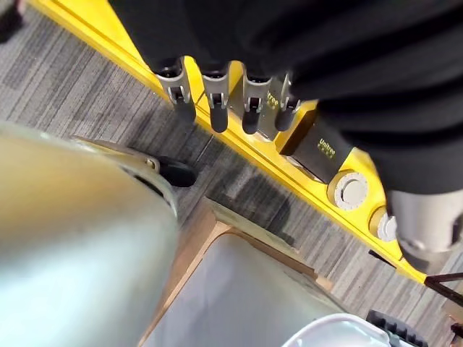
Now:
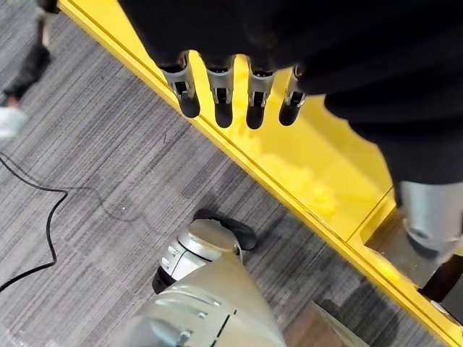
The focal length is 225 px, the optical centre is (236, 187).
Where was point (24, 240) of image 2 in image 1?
out of view
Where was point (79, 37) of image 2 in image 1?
out of view
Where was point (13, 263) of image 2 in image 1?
out of view
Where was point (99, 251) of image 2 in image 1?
out of view
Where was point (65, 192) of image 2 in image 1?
out of view
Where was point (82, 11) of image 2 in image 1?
out of view
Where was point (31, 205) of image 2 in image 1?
out of view
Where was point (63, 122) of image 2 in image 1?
out of view
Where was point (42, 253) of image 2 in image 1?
out of view
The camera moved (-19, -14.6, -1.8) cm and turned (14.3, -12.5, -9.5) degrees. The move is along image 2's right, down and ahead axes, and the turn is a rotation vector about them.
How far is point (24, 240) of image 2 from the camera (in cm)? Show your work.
In image 1: out of view, so can't triangulate
Depth ≈ 66.9 cm
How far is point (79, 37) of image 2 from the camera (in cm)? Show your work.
In image 1: out of view, so can't triangulate
Depth ≈ 66.6 cm
